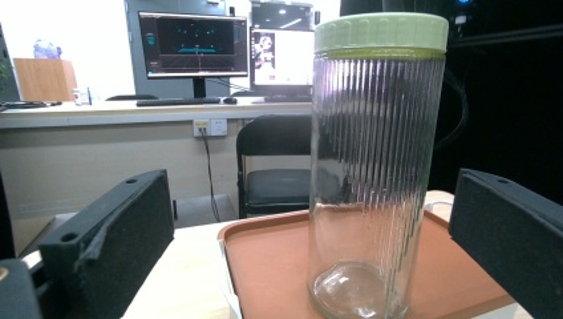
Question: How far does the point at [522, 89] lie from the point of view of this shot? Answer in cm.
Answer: ~112.8 cm

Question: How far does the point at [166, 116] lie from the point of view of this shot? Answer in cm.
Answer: ~137.6 cm

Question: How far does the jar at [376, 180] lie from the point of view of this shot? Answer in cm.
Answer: ~16.6 cm

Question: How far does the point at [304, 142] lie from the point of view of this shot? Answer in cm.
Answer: ~106.1 cm

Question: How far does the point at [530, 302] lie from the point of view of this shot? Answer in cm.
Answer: ~6.9 cm

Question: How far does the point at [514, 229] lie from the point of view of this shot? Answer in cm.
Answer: ~7.1 cm

